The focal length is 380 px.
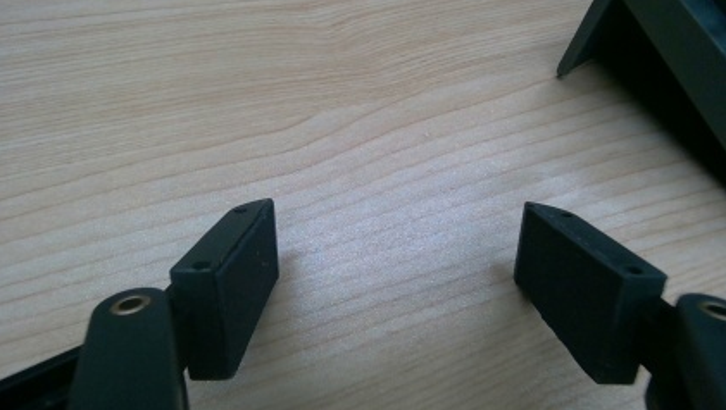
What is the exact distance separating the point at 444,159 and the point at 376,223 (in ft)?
0.109

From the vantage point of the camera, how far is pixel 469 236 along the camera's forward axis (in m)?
0.113

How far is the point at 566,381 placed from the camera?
94 millimetres

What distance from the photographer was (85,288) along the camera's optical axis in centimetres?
10.3

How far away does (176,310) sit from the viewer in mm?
65

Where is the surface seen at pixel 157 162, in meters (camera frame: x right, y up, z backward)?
(-0.068, 0.014, -0.124)

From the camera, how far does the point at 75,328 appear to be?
9.8 cm

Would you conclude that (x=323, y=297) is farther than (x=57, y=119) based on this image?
No

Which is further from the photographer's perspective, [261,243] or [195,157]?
[195,157]

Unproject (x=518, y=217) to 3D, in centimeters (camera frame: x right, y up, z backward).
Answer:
(4.8, -0.4, -11.6)

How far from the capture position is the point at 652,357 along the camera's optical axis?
6.0cm

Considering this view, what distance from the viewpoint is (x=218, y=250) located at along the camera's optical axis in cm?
7.0

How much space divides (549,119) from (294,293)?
107 mm

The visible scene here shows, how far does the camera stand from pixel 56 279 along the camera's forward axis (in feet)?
0.343

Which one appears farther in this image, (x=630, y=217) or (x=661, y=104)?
(x=661, y=104)

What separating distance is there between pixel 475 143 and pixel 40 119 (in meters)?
0.153

